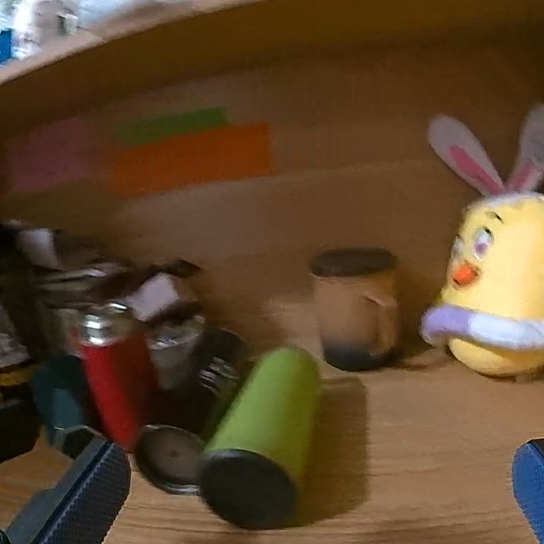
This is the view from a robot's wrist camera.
width of the green cup at (254, 460) in cm?
6.2 cm
